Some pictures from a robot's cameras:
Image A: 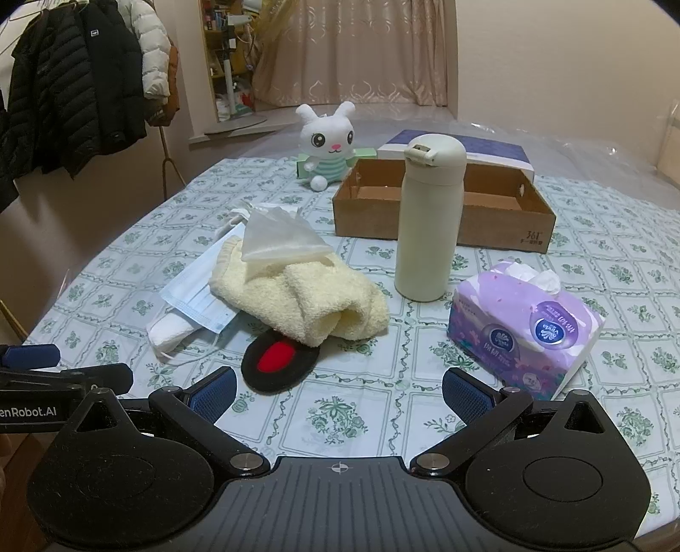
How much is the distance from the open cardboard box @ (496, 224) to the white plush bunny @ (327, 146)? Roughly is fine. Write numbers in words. thirty-six centimetres
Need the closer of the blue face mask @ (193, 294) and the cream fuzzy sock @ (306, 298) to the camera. the cream fuzzy sock
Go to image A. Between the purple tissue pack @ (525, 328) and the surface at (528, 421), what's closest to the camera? the surface at (528, 421)
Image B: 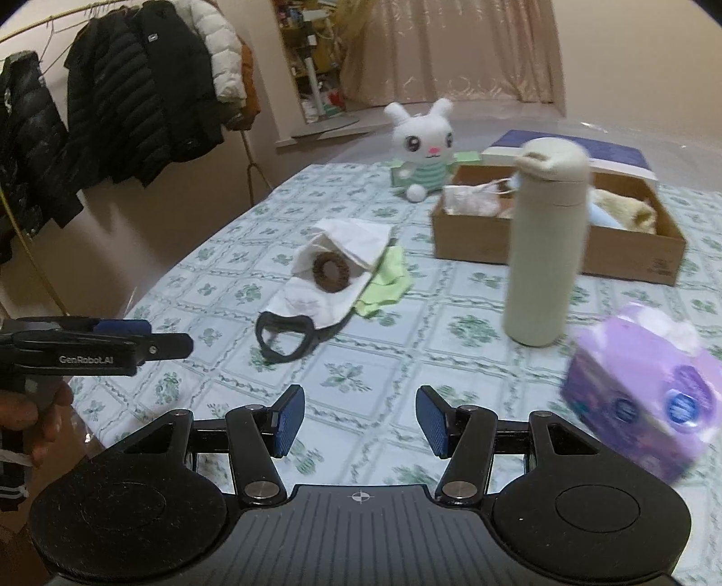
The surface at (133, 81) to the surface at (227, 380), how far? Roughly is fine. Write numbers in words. ninety-nine centimetres
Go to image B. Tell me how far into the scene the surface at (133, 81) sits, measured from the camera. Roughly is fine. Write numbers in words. sixty-six centimetres
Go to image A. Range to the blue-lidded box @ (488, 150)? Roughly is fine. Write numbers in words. sixty-four centimetres
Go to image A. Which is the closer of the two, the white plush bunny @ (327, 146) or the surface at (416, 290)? the surface at (416, 290)
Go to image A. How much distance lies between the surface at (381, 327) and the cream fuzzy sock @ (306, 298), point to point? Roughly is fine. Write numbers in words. eight centimetres
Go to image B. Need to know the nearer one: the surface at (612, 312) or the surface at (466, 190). the surface at (612, 312)
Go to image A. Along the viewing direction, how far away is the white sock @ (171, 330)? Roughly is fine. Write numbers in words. thirty-one centimetres
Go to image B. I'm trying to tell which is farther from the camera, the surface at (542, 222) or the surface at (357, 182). the surface at (357, 182)
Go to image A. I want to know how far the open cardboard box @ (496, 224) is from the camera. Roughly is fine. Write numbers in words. forty centimetres
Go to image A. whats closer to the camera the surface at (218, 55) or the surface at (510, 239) the surface at (510, 239)
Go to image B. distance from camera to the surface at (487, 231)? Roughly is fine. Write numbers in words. thirty-seven centimetres
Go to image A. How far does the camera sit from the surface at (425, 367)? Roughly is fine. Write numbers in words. twenty-nine centimetres
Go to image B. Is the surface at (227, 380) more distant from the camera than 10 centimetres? yes
